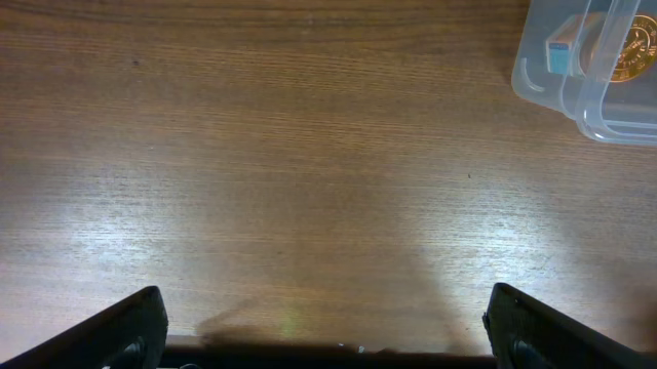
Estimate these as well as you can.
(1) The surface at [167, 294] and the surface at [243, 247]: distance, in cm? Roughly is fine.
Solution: 10 cm
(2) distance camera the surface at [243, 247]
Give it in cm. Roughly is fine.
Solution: 31 cm
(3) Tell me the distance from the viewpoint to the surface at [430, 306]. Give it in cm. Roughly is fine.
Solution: 34 cm
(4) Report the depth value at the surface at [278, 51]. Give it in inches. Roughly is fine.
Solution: 10 in
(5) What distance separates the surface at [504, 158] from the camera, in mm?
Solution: 278 mm
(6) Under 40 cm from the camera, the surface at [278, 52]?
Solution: yep
